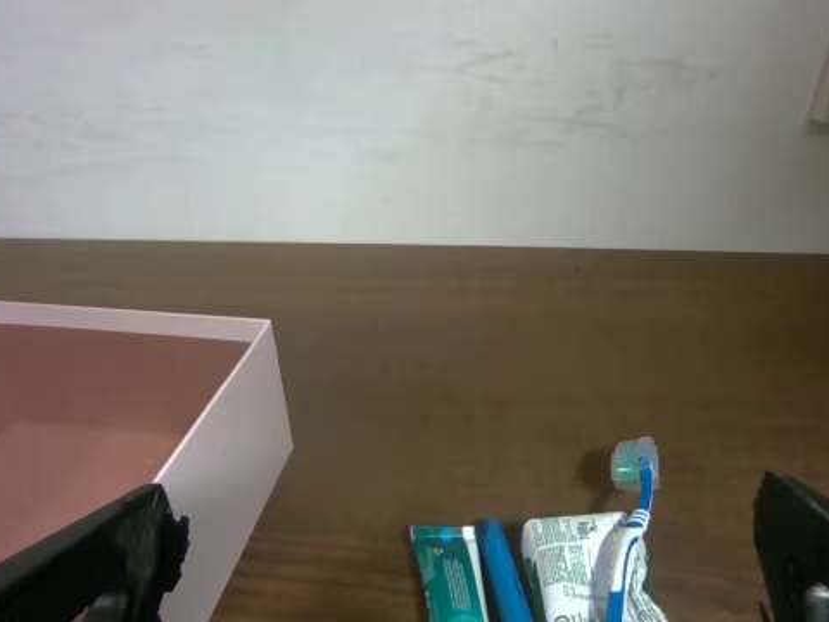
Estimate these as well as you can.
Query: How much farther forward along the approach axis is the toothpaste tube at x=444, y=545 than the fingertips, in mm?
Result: 131
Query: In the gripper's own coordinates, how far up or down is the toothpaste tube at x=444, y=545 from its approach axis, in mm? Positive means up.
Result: -149
